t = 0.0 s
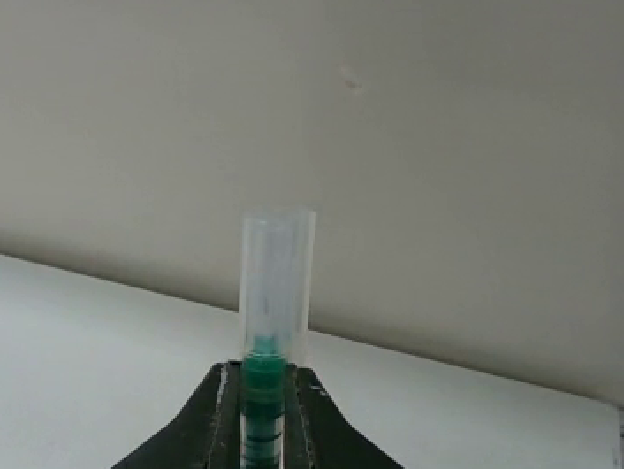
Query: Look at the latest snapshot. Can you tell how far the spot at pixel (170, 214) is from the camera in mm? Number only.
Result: 377
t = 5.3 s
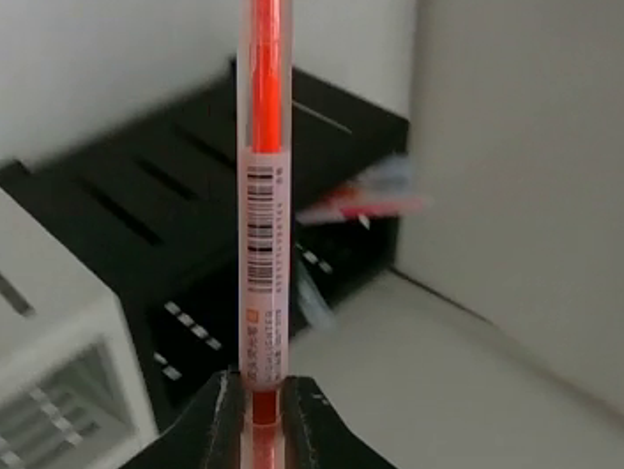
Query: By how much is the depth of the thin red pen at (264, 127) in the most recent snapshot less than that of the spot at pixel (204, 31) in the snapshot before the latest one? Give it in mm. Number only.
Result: 160
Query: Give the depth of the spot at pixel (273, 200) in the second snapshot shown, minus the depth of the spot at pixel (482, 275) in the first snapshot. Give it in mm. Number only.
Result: -230
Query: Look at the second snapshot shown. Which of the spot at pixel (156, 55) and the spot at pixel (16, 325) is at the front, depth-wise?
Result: spot at pixel (16, 325)
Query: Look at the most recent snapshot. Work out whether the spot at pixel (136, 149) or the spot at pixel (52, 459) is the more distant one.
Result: spot at pixel (136, 149)
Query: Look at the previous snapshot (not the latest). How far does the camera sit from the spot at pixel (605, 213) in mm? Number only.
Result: 319
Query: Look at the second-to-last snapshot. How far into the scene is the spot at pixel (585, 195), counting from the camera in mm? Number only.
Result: 314
